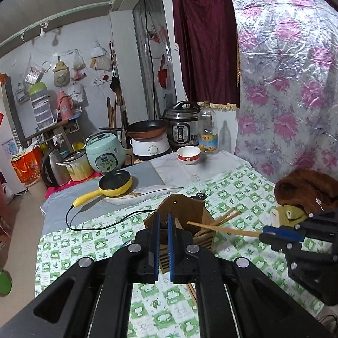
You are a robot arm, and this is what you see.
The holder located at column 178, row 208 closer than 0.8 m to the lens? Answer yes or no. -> Yes.
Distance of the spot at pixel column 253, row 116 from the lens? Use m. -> About 0.646 m.
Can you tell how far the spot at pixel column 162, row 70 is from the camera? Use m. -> About 2.075 m.
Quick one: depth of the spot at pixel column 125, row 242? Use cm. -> About 43.1 cm.
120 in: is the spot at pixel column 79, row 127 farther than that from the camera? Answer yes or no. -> No.
